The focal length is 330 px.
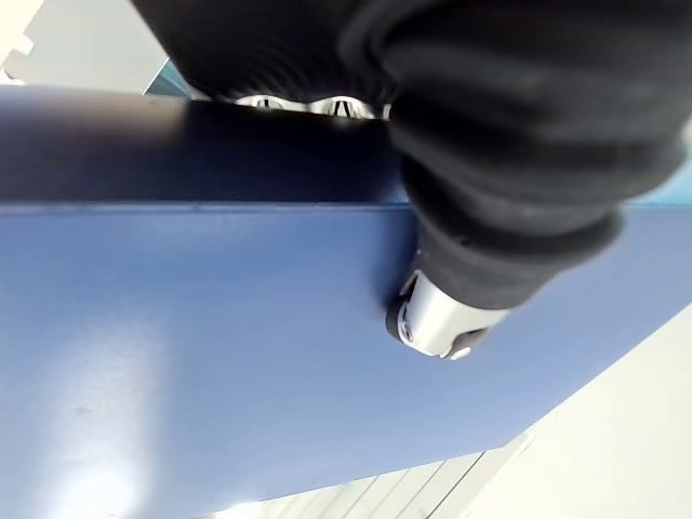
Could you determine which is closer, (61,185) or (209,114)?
(61,185)

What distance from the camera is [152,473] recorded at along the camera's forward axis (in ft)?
0.448

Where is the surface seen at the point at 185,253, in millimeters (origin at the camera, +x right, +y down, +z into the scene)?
(-36, -3, 69)

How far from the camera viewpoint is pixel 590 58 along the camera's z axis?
3.8 cm

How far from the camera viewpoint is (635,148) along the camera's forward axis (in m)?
0.038

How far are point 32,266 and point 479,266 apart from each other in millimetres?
84

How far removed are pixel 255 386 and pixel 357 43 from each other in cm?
10.3

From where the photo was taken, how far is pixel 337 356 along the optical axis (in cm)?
11.3

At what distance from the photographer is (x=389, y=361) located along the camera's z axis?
127mm

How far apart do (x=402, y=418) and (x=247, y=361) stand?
12.0 cm

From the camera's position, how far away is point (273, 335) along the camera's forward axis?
0.095 meters

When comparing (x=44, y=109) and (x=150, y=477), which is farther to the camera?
(x=150, y=477)

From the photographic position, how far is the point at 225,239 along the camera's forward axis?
6.9cm

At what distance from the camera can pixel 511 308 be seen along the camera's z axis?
0.236ft

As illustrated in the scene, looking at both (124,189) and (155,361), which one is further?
(155,361)

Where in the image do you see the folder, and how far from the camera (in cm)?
(217, 356), 9.4 cm

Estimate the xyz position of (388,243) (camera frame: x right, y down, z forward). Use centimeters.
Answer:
(0.8, -0.6, 8.1)

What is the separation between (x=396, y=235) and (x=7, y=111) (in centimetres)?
9.0
